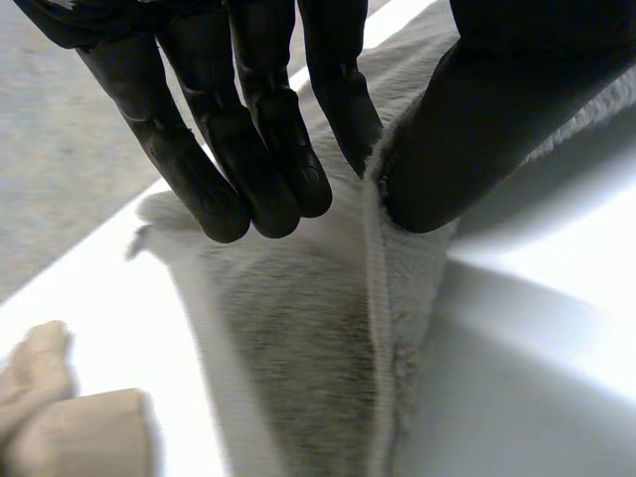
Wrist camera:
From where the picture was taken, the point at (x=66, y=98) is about 50.4 cm away.
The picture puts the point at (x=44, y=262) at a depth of 53.0 cm.
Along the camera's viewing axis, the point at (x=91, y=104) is 52.0 cm out.
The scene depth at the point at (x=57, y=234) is 53.2 cm.
